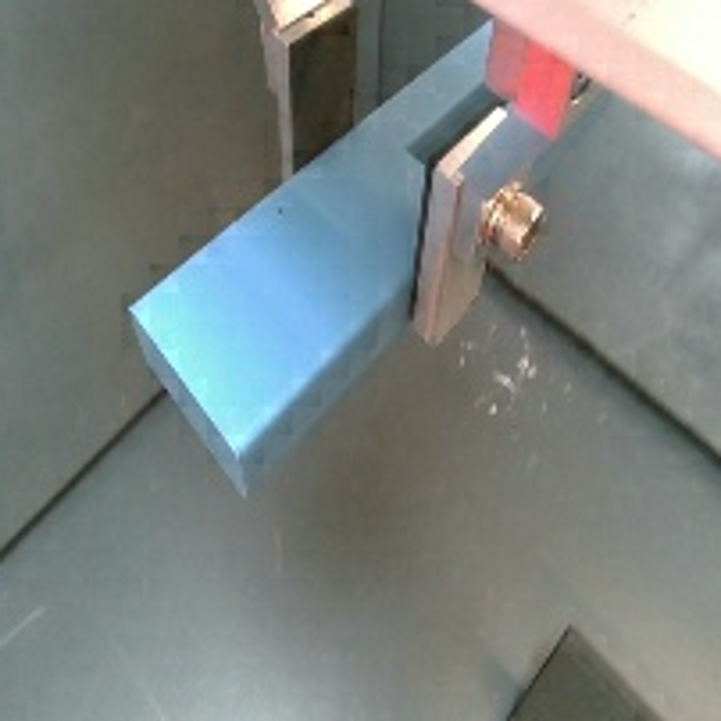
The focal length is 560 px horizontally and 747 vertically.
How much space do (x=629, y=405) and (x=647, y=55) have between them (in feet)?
0.903

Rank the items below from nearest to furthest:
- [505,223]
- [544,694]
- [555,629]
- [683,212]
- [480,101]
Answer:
[505,223] < [480,101] < [544,694] < [555,629] < [683,212]

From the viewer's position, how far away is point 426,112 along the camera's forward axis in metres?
0.168

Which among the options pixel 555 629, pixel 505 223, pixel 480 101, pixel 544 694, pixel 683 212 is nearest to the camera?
pixel 505 223

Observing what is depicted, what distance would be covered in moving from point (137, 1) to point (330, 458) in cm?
19.8

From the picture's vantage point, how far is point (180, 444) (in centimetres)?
29.1

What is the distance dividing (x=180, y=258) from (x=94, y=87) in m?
0.074

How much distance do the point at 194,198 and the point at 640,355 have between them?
0.247 m

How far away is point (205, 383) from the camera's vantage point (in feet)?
0.393

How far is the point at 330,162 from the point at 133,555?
18.9 cm

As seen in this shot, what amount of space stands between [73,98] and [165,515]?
15.8cm

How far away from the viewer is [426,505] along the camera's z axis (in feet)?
0.929

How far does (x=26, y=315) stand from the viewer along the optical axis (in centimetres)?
25.4

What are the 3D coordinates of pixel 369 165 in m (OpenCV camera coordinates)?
(0.002, -0.040, 0.154)

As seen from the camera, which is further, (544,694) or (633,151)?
(633,151)

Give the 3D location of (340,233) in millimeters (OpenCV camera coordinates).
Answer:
(-5, -24, 142)

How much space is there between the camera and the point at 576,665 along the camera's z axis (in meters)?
0.223

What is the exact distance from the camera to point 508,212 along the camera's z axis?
11.7 cm

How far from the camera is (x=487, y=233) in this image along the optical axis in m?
0.119

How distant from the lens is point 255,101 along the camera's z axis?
311 millimetres

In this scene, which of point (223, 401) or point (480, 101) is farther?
point (480, 101)

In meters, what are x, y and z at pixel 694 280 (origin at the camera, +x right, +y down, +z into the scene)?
(0.171, -0.031, 0.291)

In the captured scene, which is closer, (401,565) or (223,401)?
(223,401)
